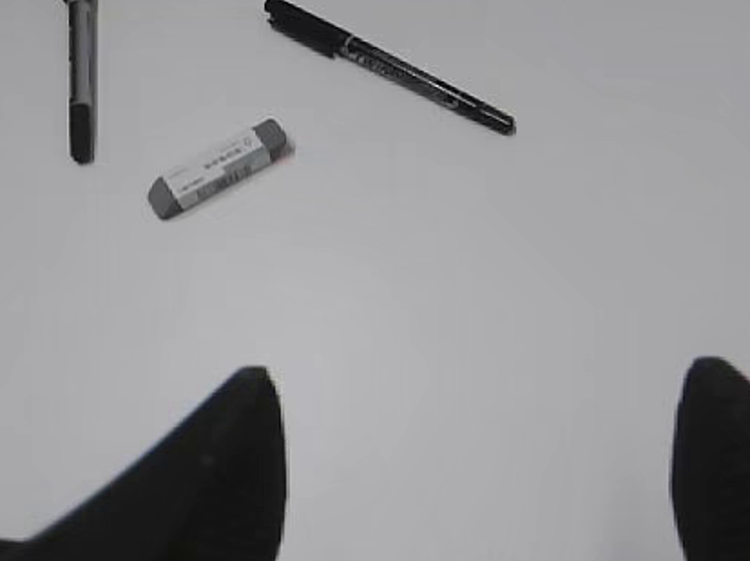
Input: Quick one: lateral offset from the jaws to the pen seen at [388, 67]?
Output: 0.038 metres to the left
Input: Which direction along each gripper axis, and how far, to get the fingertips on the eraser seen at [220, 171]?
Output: 0.109 metres to the left, 0.057 metres down and 0.269 metres forward
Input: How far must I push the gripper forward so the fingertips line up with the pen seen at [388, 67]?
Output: 0.318 metres
